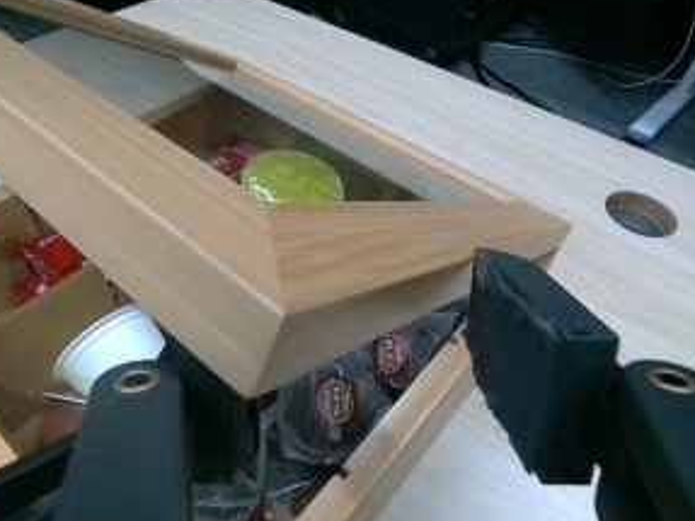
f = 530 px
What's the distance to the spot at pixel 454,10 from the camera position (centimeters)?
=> Close to 162.0 cm.
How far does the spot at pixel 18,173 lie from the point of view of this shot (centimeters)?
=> It's roughly 9.0 cm from the lens.
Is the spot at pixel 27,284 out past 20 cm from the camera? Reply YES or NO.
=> YES.
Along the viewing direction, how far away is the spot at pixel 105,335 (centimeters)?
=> The camera is 22.0 cm from the spot at pixel 105,335.
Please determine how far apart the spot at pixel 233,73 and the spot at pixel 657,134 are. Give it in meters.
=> About 1.632 m, straight-line.
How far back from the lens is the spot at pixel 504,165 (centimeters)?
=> Depth: 41.9 cm.
